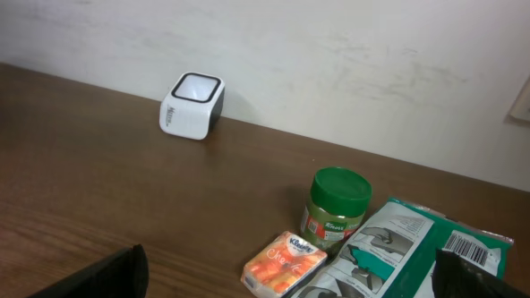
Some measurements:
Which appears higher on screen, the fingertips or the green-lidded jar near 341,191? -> The green-lidded jar near 341,191 is higher in the photo.
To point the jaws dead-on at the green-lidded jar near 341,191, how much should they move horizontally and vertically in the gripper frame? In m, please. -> The in-plane displacement from the gripper axis to the green-lidded jar near 341,191 amounts to 0.060 m to the right and 0.086 m down.
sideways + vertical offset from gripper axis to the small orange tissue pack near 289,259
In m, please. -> Go 0.005 m to the right and 0.139 m down.
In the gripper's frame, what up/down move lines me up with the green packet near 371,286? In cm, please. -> The gripper's vertical error to the green packet near 371,286, expressed in its own frame, is 13.2 cm down.
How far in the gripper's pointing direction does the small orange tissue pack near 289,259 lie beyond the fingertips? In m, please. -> It's 0.151 m.
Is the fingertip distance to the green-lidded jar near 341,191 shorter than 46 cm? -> yes
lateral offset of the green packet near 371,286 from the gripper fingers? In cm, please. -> Roughly 7.5 cm to the right.
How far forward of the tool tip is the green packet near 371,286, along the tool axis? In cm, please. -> 11.0 cm in the pointing direction.
